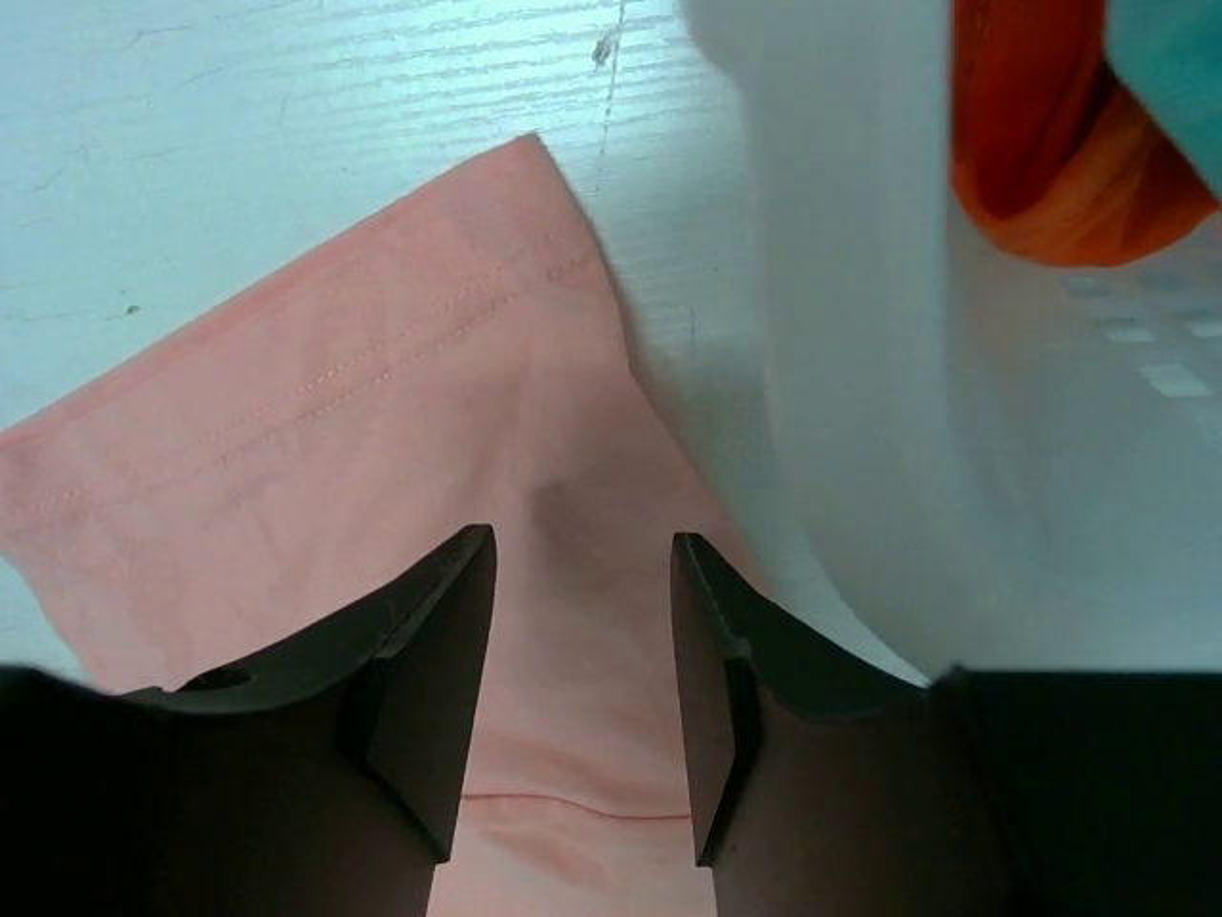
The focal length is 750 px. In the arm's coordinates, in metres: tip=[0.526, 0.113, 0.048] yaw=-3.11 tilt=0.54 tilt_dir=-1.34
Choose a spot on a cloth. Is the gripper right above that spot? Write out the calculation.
Cloth: at (426, 381)
Going straight down, the gripper lands at: (601, 493)
Error right in the picture ≈ -0.040 m
Error up in the picture ≈ 0.026 m
Picture right, in the arm's axes = (cos(yaw), sin(yaw)) = (cos(-3.11), sin(-3.11)) = (-1.000, -0.032)
Picture up, in the arm's axes = (-sin(yaw), cos(yaw)) = (0.032, -1.000)
Move = error right × picture right + error up × picture up = -0.040 × (-1.000, -0.032) + 0.026 × (0.032, -1.000) = (0.041, -0.025) m
Goal = tip + move = (0.526, 0.113) + (0.041, -0.025) = (0.567, 0.088) m
Length of the move = √(0.041² + (-0.025)²) = 0.048 m
Lined up (within 0.02 m)? 0.048 ≥ 0.02, so no
